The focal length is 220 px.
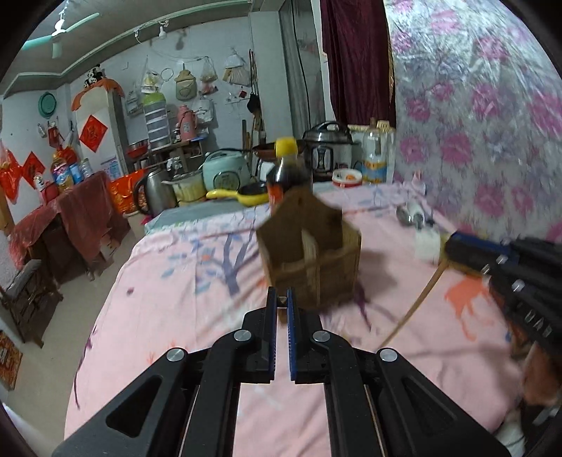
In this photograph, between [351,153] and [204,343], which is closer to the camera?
[204,343]

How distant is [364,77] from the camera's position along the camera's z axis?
73.1 cm

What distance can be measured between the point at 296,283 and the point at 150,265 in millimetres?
430

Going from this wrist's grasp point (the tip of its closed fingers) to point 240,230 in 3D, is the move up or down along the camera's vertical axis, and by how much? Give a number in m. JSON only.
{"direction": "up", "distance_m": 0.059}

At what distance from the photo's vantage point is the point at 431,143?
0.54 meters

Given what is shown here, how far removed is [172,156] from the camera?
5.999 feet

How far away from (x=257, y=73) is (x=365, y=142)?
1.74 meters

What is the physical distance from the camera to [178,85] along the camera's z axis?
1.71 metres

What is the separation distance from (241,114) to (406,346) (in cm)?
250.6

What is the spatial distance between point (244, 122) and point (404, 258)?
7.626ft

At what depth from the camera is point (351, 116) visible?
956mm

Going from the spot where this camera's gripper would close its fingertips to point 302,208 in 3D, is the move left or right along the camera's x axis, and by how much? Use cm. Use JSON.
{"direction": "right", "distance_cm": 3.1}

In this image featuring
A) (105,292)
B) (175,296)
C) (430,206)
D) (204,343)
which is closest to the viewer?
(204,343)

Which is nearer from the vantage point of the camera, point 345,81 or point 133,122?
point 345,81

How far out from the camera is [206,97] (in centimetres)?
190.4

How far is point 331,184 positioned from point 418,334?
69.9cm

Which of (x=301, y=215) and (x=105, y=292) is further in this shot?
(x=105, y=292)

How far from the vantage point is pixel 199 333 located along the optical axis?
328mm

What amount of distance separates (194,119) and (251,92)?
2.392ft

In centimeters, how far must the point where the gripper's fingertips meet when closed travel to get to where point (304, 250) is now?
20.2

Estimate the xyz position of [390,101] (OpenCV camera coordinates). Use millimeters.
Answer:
(401, -511, 604)

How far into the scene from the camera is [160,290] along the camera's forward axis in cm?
42.8

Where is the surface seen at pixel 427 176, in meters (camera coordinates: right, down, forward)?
(0.511, -0.219, 0.612)

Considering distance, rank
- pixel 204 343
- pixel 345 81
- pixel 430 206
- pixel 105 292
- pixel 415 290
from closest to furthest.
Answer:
pixel 204 343 → pixel 415 290 → pixel 430 206 → pixel 345 81 → pixel 105 292

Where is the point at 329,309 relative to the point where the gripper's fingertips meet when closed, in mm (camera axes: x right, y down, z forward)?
(81, 84, 218)

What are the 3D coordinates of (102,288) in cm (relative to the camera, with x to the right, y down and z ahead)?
(-140.0, 38.1, 121.7)

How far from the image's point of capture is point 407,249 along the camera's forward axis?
44.9cm
